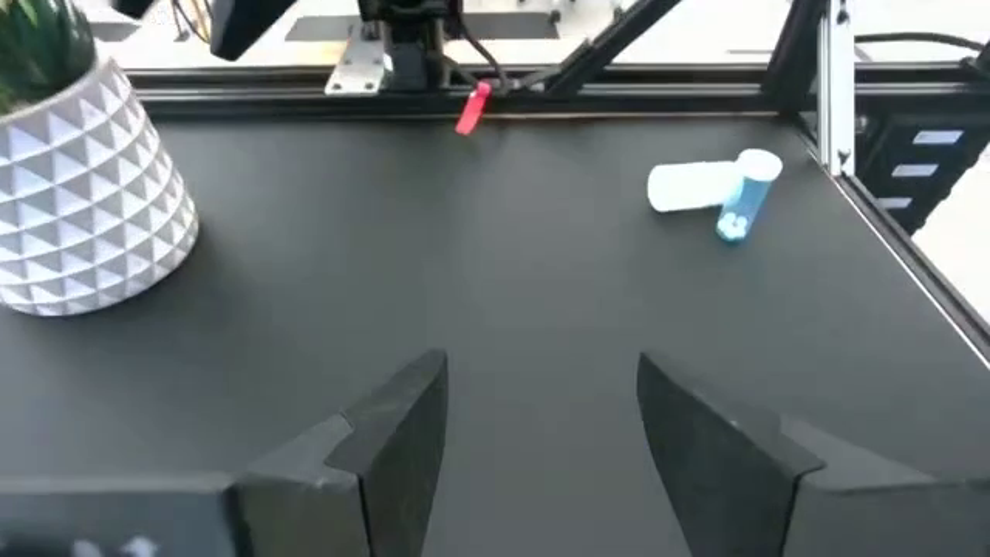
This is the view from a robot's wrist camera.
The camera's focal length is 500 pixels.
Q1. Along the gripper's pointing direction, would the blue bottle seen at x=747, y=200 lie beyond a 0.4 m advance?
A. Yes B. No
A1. B

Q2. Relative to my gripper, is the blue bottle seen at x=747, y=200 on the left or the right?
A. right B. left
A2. A

